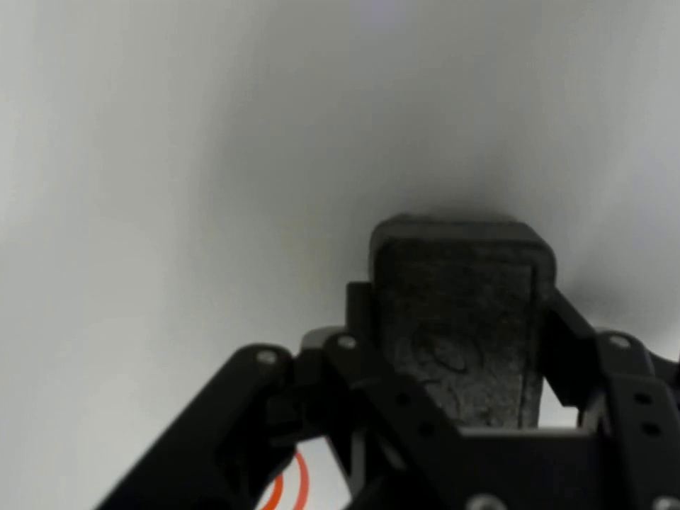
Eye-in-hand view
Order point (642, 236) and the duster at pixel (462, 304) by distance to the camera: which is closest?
duster at pixel (462, 304)
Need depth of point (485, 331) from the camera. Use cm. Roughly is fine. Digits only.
15
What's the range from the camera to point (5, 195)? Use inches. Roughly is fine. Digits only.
12
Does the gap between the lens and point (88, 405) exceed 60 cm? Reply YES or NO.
NO
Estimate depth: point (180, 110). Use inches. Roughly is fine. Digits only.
10
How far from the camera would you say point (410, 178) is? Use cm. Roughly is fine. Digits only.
21
